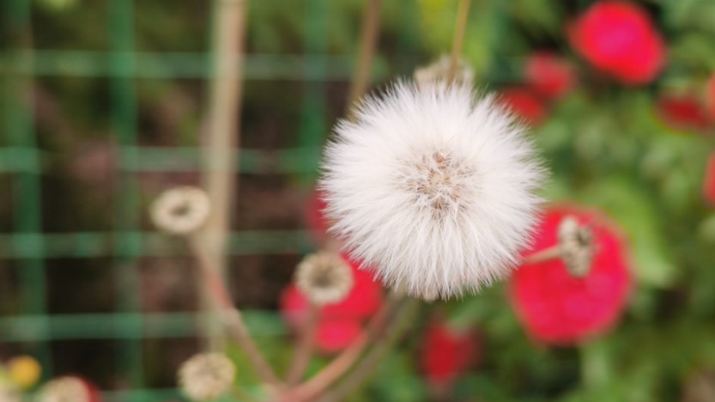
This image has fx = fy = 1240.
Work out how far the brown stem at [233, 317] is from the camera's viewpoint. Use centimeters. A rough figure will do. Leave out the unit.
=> 24
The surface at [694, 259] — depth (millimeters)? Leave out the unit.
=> 364
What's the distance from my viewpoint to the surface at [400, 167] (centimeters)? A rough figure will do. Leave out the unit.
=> 18
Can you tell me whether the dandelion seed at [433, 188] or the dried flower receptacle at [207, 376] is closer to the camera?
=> dandelion seed
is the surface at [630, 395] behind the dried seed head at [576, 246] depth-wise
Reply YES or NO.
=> YES
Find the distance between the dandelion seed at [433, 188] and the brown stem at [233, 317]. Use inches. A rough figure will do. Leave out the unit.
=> 3
